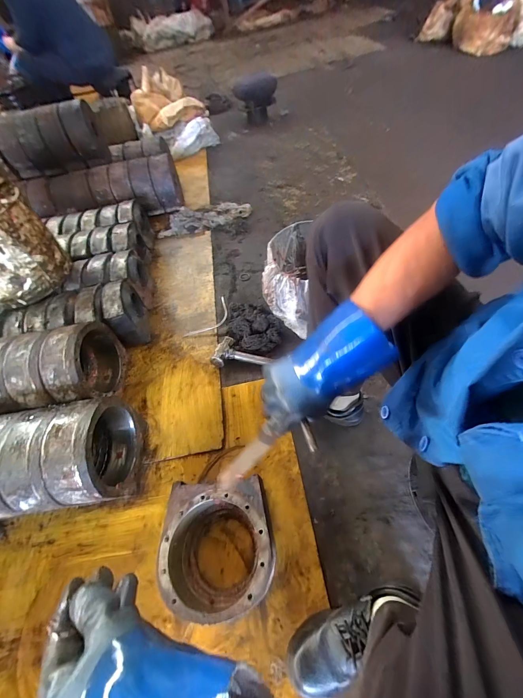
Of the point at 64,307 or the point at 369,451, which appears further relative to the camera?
the point at 64,307

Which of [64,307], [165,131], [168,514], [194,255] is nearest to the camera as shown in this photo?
[168,514]

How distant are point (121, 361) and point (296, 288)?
598mm

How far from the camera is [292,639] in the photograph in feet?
1.82

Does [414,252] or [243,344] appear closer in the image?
[414,252]

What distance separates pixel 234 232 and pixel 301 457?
104.1 cm

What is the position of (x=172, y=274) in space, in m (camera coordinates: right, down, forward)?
(-0.368, -0.310, 1.196)

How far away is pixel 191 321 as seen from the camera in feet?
3.42

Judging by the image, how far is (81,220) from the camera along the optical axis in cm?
115.5

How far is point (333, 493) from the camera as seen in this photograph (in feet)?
2.26

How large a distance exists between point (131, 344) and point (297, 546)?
0.76 metres

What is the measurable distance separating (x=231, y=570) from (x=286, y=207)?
1.48 meters

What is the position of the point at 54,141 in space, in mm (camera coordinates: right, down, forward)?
(-821, -822, 1143)

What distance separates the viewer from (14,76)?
1778mm

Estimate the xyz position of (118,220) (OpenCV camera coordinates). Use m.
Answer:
(-0.562, -0.506, 1.136)

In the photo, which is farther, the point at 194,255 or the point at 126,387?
the point at 194,255

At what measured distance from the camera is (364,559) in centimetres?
61.4

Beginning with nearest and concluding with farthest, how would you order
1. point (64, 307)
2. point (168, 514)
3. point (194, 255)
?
point (168, 514) < point (64, 307) < point (194, 255)

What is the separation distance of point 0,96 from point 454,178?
7.602 ft

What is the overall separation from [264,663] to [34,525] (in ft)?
2.01

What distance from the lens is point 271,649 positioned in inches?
21.54

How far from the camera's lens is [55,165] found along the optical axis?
4.081 feet

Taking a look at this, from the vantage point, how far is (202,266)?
3.968 feet
